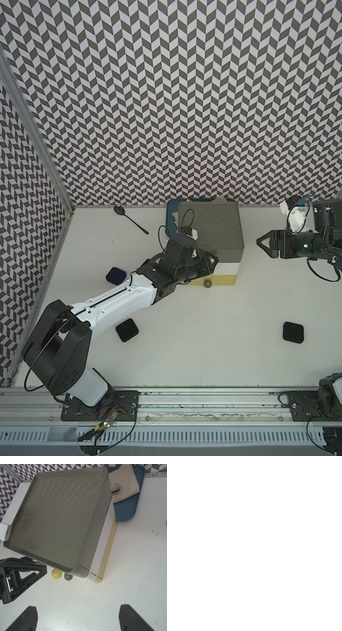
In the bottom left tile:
the move, not forward, that aims the claw at the dark blue tray at (128, 506)? Answer: The move is 7.8 in right and 0.5 in up.
does the yellow knob at (56, 574) fall within 6 in of gripper tips
Return a boolean. Answer: False
After going 10 in forward, am I still short of the dark blue tray at (128, 506)? Return a boolean. Answer: True
